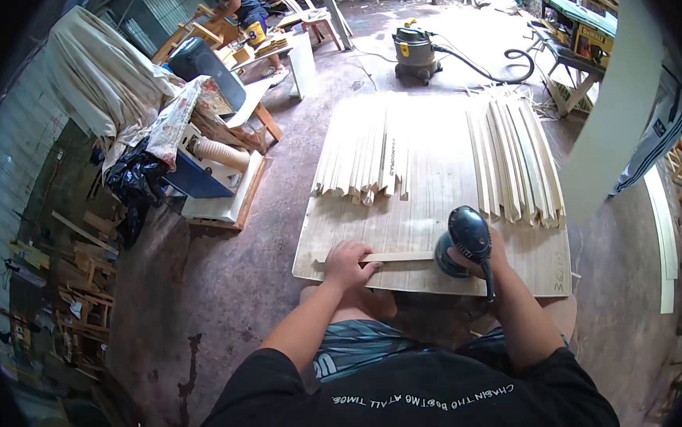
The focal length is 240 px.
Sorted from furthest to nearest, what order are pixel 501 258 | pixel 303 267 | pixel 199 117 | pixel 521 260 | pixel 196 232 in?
pixel 196 232 > pixel 199 117 > pixel 303 267 > pixel 521 260 > pixel 501 258

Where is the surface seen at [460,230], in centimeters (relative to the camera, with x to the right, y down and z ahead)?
(20.8, 2.6, 38.5)

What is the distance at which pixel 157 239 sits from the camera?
1.85 m

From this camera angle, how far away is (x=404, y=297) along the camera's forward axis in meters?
0.96

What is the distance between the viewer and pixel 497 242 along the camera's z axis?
0.39 m

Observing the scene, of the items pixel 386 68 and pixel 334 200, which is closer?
pixel 334 200

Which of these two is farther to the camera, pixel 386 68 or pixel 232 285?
pixel 386 68

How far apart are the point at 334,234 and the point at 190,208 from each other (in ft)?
5.19

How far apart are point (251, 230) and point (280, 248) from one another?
0.29 meters

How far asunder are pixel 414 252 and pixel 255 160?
1.34m

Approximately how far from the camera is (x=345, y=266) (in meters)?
0.53

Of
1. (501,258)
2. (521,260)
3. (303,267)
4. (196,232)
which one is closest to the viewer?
(501,258)

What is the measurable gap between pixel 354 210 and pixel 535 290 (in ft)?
1.68

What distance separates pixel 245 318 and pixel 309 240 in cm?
88.9

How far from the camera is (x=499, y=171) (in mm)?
535

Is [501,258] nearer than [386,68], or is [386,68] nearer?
[501,258]

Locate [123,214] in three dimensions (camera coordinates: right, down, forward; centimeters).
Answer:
(-280.5, -5.3, 218.7)

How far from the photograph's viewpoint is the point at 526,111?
547 millimetres

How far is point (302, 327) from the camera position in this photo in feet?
1.38

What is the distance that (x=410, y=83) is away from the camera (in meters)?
1.59

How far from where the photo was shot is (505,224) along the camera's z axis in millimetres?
495

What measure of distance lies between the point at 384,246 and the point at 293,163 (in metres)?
1.19

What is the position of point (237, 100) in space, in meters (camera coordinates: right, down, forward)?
(-0.688, -0.770, 1.399)
